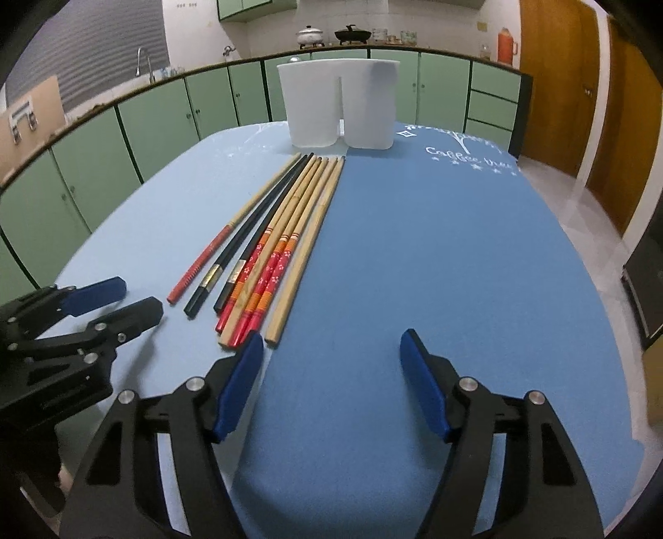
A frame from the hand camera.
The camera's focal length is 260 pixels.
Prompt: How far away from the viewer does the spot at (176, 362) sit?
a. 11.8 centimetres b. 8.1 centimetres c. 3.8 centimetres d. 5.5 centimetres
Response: a

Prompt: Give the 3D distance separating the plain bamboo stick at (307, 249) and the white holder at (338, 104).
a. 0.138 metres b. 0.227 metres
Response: b

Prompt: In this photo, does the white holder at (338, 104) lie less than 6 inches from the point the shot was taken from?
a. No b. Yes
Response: a

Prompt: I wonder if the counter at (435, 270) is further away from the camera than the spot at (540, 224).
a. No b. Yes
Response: a

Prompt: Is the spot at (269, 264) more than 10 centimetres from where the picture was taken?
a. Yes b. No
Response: a

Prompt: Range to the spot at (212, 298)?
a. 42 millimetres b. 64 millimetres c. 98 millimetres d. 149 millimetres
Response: d

